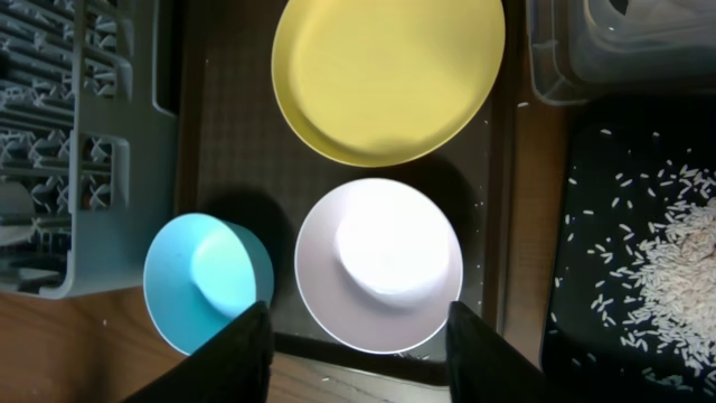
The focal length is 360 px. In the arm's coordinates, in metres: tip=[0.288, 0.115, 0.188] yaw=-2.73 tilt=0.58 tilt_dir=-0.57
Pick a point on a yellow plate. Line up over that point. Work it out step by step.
Yellow plate: at (386, 63)
Spot straight below the gripper: (441, 258)
Gap right in the image ≈ -0.044 m
Gap up in the image ≈ 0.154 m
Image right, in the arm's axes = (cos(yaw), sin(yaw)) = (cos(-2.73), sin(-2.73)) = (-0.916, -0.400)
Image up, in the arm's axes = (-sin(yaw), cos(yaw)) = (0.400, -0.916)
Move = gap right · image right + gap up · image up = -0.044 · (-0.916, -0.400) + 0.154 · (0.400, -0.916) = (0.102, -0.123) m
New position = tip + move = (0.288, 0.115) + (0.102, -0.123) = (0.390, -0.008) m
Length of the move = √(0.102² + (-0.123)²) = 0.160 m
Lined up before the move (within 0.02 m)? 0.160 ≥ 0.02, so no
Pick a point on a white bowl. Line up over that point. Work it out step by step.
White bowl: at (376, 301)
Spot straight below the gripper: (441, 258)
Gap right in the image ≈ -0.053 m
Gap up in the image ≈ -0.038 m
Image right, in the arm's axes = (cos(yaw), sin(yaw)) = (cos(-2.73), sin(-2.73)) = (-0.916, -0.400)
Image up, in the arm's axes = (-sin(yaw), cos(yaw)) = (0.400, -0.916)
Move = gap right · image right + gap up · image up = -0.053 · (-0.916, -0.400) + (-0.038) · (0.400, -0.916) = (0.033, 0.056) m
New position = tip + move = (0.288, 0.115) + (0.033, 0.056) = (0.321, 0.171) m
Length of the move = √(0.033² + 0.056²) = 0.065 m
Lined up before the move (within 0.02 m)? 0.065 ≥ 0.02, so no
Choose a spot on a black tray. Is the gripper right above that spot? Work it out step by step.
Black tray: at (628, 151)
Spot straight below the gripper: (441, 258)
Gap right in the image ≈ 0.120 m
Gap up in the image ≈ 0.075 m
Image right, in the arm's axes = (cos(yaw), sin(yaw)) = (cos(-2.73), sin(-2.73)) = (-0.916, -0.400)
Image up, in the arm's axes = (-sin(yaw), cos(yaw)) = (0.400, -0.916)
Move = gap right · image right + gap up · image up = 0.120 · (-0.916, -0.400) + 0.075 · (0.400, -0.916) = (-0.080, -0.117) m
New position = tip + move = (0.288, 0.115) + (-0.080, -0.117) = (0.208, -0.002) m
Length of the move = √((-0.080)² + (-0.117)²) = 0.142 m
Lined up (within 0.02 m)? 0.142 ≥ 0.02, so no
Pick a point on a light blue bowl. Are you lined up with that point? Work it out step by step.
Light blue bowl: at (207, 264)
Spot straight below the gripper: (441, 258)
Gap right in the image ≈ -0.224 m
Gap up in the image ≈ -0.018 m
Image right, in the arm's axes = (cos(yaw), sin(yaw)) = (cos(-2.73), sin(-2.73)) = (-0.916, -0.400)
Image up, in the arm's axes = (-sin(yaw), cos(yaw)) = (0.400, -0.916)
Move = gap right · image right + gap up · image up = -0.224 · (-0.916, -0.400) + (-0.018) · (0.400, -0.916) = (0.198, 0.106) m
New position = tip + move = (0.288, 0.115) + (0.198, 0.106) = (0.486, 0.221) m
Length of the move = √(0.198² + 0.106²) = 0.225 m
Lined up (within 0.02 m)? 0.225 ≥ 0.02, so no
